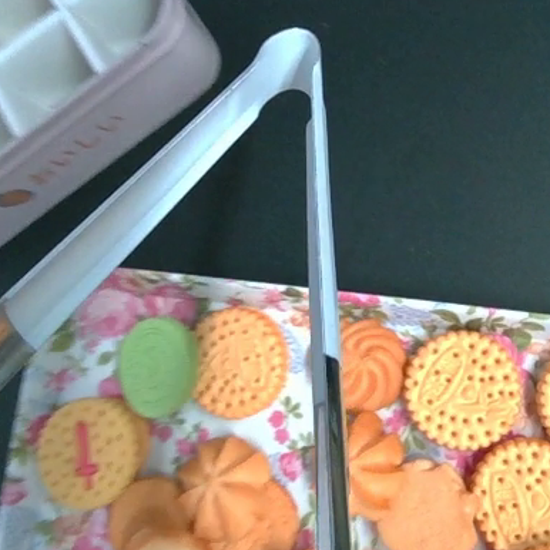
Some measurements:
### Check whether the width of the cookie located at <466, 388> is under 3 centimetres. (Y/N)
N

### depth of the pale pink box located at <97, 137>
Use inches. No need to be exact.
12

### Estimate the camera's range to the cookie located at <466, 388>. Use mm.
259

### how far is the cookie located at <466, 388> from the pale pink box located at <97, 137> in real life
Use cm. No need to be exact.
21

